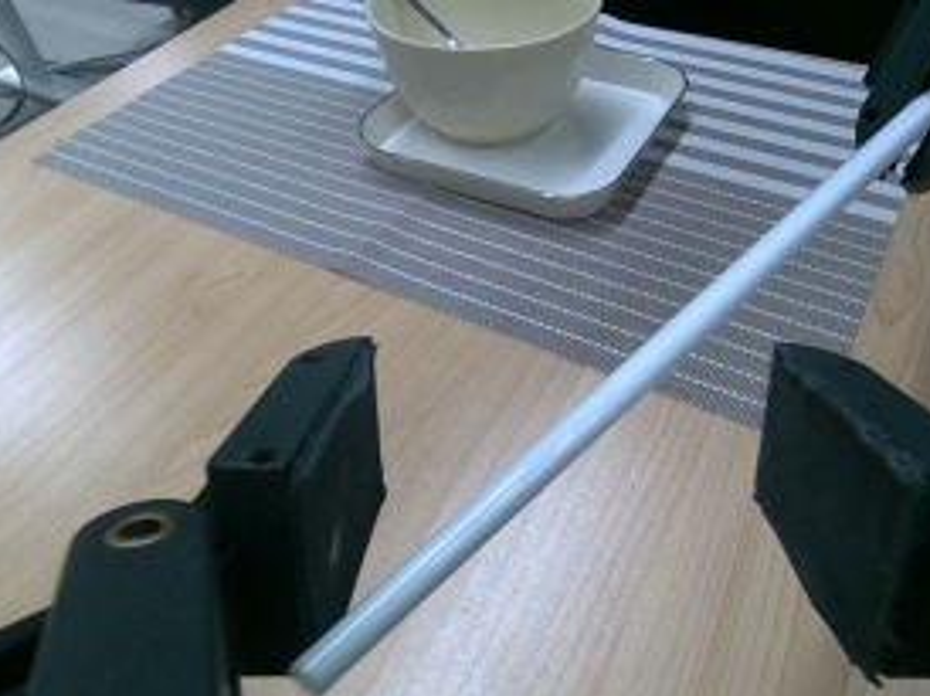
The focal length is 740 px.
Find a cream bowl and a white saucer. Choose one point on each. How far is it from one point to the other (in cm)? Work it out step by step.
Cream bowl: pixel (487, 89), depth ~ 35.8 cm
White saucer: pixel (554, 174), depth ~ 38.5 cm
Difference in the image plane ~ 4.7 cm
Depth difference = 38.5 - 35.8 = 2.7 cm
Straight-line distance = sqrt(difference in the image plane**2 + depth difference**2) = sqrt(4.7**2 + 2.7**2) = 5.4 cm
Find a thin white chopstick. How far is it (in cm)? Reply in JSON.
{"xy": [463, 534], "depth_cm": 11.3}
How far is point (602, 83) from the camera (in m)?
0.446
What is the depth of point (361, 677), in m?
0.225
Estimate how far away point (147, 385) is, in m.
0.304
